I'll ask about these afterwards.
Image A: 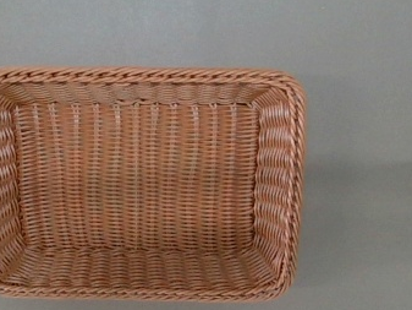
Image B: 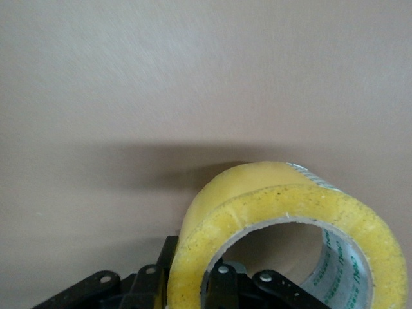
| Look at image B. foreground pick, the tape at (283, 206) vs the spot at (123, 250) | tape at (283, 206) |
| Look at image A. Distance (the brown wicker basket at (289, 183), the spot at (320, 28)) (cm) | 17.3 |
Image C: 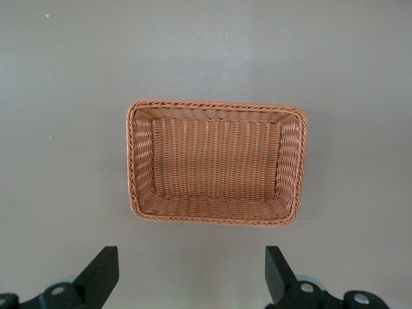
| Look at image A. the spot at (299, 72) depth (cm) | 54.1 |
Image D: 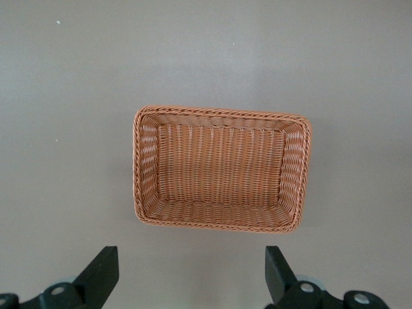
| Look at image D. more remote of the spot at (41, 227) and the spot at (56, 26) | spot at (41, 227) |
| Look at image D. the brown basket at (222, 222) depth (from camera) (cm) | 51.3 |
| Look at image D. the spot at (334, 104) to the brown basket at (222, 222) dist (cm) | 34.3 |
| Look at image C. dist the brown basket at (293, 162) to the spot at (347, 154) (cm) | 13.9 |
